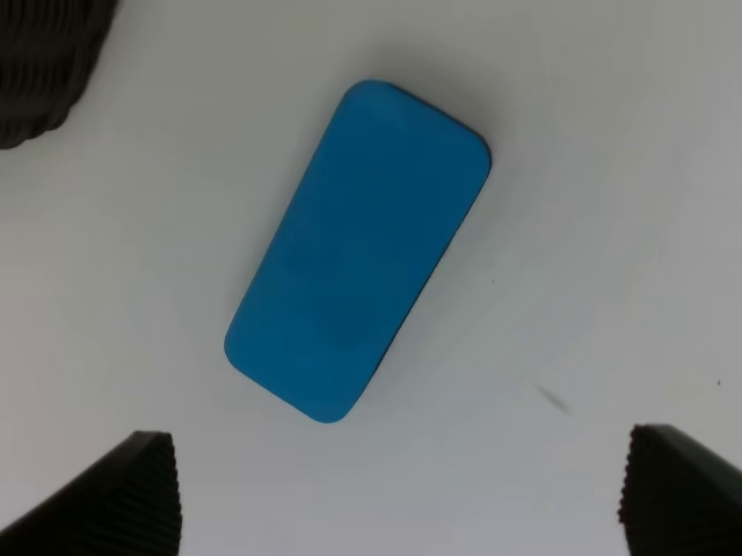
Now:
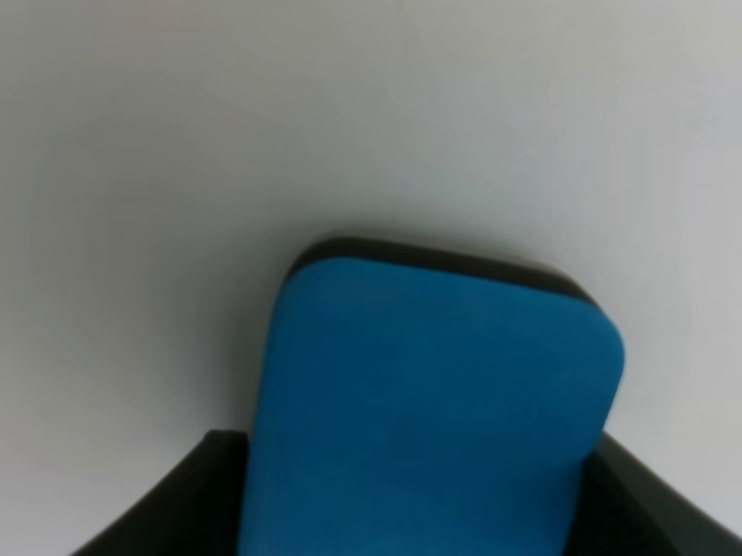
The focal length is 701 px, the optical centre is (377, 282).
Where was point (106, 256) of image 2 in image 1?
[283, 63]
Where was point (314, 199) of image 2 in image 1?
[392, 53]
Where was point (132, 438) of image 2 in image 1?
[269, 172]
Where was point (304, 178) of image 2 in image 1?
[389, 40]
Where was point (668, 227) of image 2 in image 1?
[583, 112]
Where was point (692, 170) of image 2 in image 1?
[601, 79]
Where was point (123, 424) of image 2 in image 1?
[267, 162]
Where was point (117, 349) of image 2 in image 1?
[275, 117]
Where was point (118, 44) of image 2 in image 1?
out of view
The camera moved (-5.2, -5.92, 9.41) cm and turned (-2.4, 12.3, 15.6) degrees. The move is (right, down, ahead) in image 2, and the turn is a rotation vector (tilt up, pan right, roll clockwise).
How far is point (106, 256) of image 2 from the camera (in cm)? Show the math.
In image 1: (283, 63)
Lens distortion: small
Corrected for the turn = (283, 63) rotated by (2.4, -12.3, -15.6) degrees = (56, 73)
Disparity in y = 73 − 256 = -183 px
Pixels from centre = 73 − 282 = -209 px
Depth = (focal length × move down − pixels from centre × move ahead) ÷ disparity = (701 × (-5.92) − (-209) × 9.41) ÷ (-183) = (-4149.92 − (-1966.69)) ÷ (-183) = -2183.23 ÷ (-183) = 11.9 cm
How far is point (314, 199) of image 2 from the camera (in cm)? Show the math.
In image 1: (392, 53)
Lens distortion: small
Corrected for the turn = (392, 53) rotated by (2.4, -12.3, -15.6) degrees = (171, 39)
Disparity in y = 39 − 199 = -160 px
Pixels from centre = 39 − 282 = -243 px
Depth = (focal length × move down − pixels from centre × move ahead) ÷ disparity = (701 × (-5.92) − (-243) × 9.41) ÷ (-160) = (-4149.92 − (-2286.63)) ÷ (-160) = -1863.29 ÷ (-160) = 11.6 cm
